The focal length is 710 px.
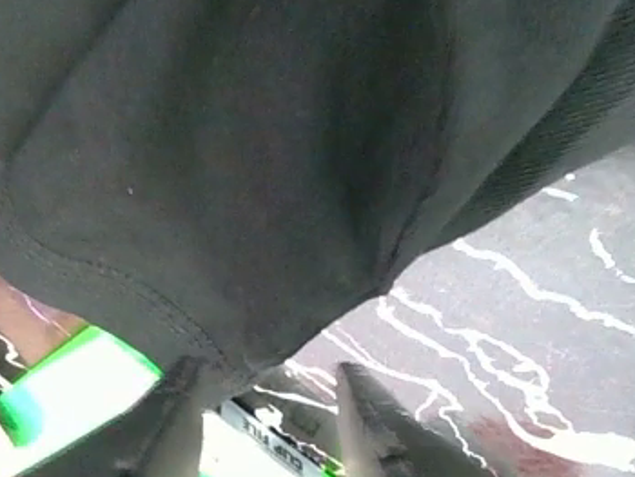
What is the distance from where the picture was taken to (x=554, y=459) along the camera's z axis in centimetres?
19.6

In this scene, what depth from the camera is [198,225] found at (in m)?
0.147

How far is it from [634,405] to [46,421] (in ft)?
0.784

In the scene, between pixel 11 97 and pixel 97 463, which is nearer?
pixel 97 463

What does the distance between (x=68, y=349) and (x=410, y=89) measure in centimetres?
17.6

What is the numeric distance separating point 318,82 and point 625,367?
0.324 ft

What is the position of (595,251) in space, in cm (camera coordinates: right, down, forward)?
(5.5, 0.3, 14.3)

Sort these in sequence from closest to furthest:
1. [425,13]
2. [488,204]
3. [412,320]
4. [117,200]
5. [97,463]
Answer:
[97,463] → [425,13] → [488,204] → [117,200] → [412,320]

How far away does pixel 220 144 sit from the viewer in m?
0.134

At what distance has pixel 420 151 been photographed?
0.378 feet

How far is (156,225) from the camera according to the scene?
0.151 meters

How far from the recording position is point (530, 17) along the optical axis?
0.096m

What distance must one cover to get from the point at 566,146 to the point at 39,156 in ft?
0.355

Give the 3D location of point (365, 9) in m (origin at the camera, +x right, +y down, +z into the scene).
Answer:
(0.007, -0.035, 0.110)

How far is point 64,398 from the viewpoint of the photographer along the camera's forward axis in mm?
271

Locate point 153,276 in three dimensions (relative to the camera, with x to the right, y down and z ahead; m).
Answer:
(-0.038, 0.009, 0.162)

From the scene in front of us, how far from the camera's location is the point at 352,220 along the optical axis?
0.132 metres

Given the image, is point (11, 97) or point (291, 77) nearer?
point (291, 77)

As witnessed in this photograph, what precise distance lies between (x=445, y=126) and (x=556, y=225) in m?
0.046

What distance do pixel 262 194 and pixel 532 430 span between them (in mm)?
106

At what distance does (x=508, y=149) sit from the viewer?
108 mm

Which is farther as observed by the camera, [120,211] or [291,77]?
[120,211]

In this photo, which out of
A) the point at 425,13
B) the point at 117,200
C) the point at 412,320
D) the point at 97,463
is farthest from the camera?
the point at 412,320
